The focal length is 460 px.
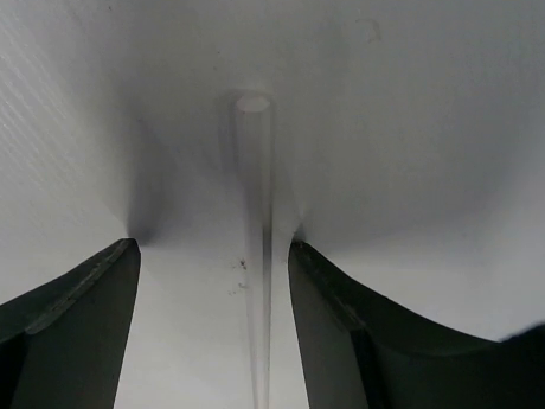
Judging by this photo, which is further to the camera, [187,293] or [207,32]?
[187,293]

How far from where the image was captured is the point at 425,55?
0.10m

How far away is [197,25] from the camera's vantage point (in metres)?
0.10

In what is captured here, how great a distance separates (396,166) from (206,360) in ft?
0.44

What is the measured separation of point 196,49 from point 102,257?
2.35 inches

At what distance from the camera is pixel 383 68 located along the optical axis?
0.341 feet

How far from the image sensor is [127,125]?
0.12 metres

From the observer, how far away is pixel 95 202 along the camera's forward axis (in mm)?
137

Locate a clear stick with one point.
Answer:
[257, 250]

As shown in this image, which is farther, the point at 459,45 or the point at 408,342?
the point at 459,45

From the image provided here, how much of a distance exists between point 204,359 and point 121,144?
124 mm

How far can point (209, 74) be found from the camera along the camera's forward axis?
0.11 m

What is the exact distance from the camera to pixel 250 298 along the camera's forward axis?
171 mm

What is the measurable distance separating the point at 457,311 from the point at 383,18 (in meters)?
0.12

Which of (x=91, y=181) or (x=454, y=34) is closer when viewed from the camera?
(x=454, y=34)

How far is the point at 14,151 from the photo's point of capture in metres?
0.12

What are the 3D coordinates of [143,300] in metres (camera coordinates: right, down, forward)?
(-0.050, 0.037, 0.176)

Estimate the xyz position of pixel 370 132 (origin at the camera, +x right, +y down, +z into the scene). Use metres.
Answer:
(0.024, -0.018, 0.116)
